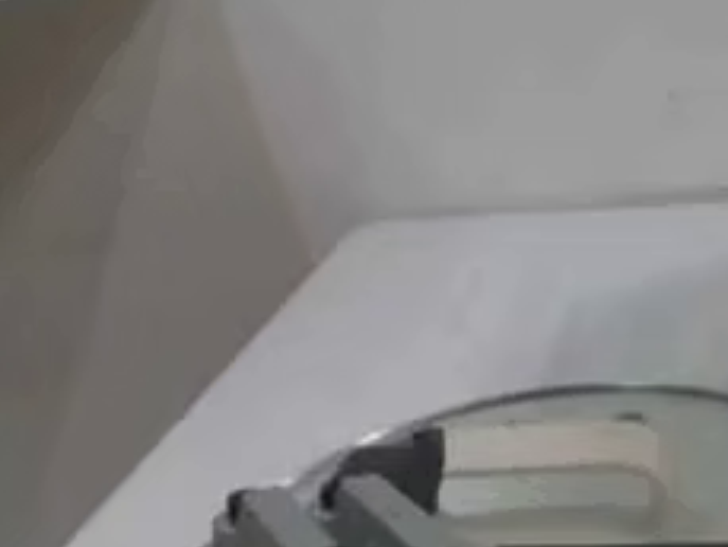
Which is nearer to us in this shot, the point at <157, 138> or the point at <656, 345>?
Answer: the point at <656, 345>
If I'm looking through this camera, how far away is the point at <205, 154>?
Answer: ~30.4 in
Is the point at <602, 275> in excess of 60 in from the lens? Answer yes or no.
Answer: no
Can you tell how far the point at <653, 488> is from the camera?
Answer: ~11.9 in
